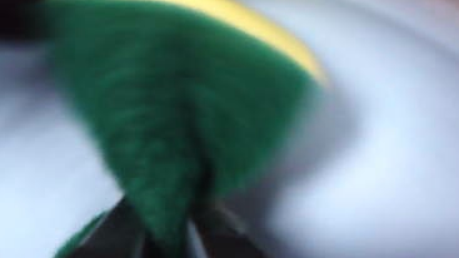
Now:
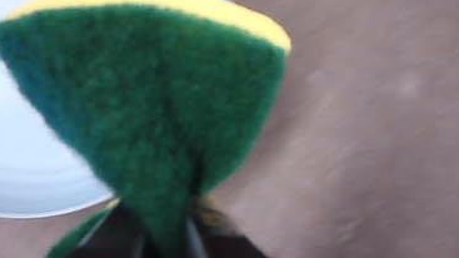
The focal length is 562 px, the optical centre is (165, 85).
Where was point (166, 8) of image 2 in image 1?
moved
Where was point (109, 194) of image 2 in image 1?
hidden
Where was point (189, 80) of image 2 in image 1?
moved
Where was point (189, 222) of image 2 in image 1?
on the gripper
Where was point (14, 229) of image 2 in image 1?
hidden
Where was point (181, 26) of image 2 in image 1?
moved
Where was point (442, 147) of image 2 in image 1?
out of view
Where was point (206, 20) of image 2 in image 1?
moved
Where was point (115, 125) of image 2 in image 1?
moved
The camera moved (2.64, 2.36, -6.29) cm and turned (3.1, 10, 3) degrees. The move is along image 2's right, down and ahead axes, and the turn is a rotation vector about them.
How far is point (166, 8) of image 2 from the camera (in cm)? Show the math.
In image 1: it moved, so can't triangulate
Depth by eye ≈ 10.7 cm
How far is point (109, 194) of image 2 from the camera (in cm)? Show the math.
In image 1: hidden, so can't triangulate
Depth by eye ≈ 37.2 cm
